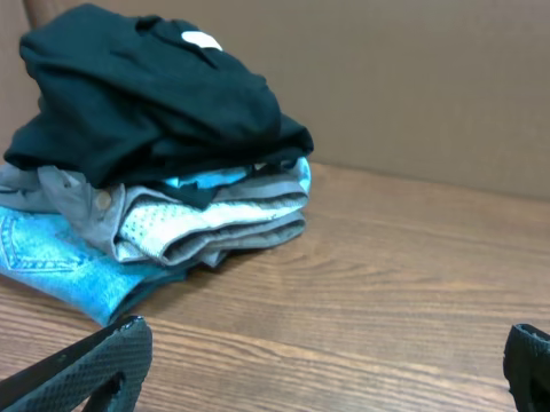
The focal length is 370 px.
<question>From the jaws, how far left or right is the light blue garment near <219, 177>, in cm? Count right as positive.</question>
<answer>-10.2</answer>
<question>Is the fabric near <158, 110> found on the right side of the jaws from the camera's view?</question>
<answer>No.</answer>
<question>Would the gripper still be short of the light blue garment near <219, 177> after advancing 50 centimeters in the direction it points?</question>
<answer>No.</answer>
